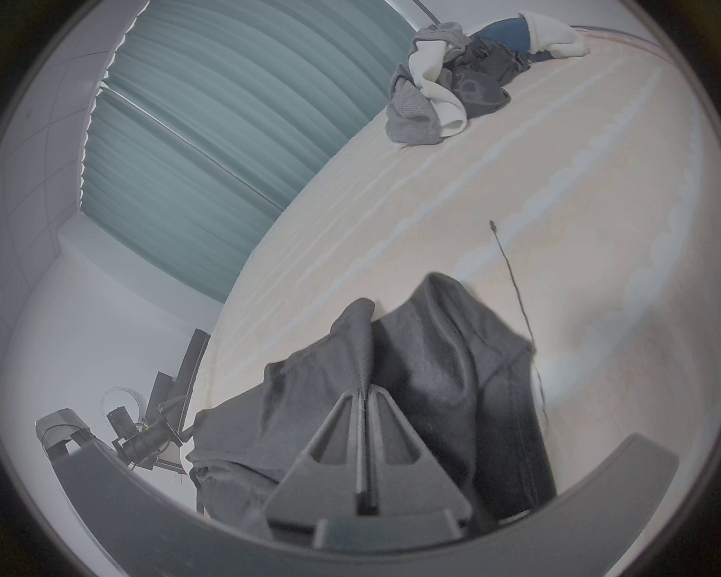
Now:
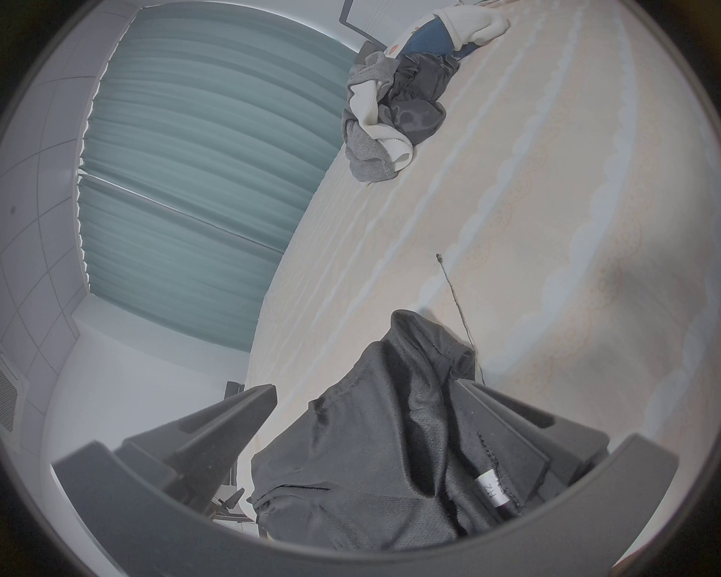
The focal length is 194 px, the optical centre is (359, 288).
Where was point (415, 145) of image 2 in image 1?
[469, 118]
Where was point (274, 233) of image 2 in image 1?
[279, 188]
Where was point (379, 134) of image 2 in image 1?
[435, 93]
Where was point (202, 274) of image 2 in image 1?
[196, 212]
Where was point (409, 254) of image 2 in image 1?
[448, 217]
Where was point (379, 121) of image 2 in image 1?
[437, 81]
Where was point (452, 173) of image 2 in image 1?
[515, 147]
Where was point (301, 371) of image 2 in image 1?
[272, 332]
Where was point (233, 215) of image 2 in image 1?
[242, 159]
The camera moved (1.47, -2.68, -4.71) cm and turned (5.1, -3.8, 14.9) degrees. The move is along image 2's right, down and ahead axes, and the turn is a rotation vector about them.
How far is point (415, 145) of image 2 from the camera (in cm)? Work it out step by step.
Match in image 1: (469, 118)
Lens distortion: too large to triangulate
Estimated depth ≈ 24.7 cm
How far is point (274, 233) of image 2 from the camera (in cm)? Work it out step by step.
Match in image 1: (279, 188)
Lens distortion: too large to triangulate
Estimated depth ≈ 151.9 cm
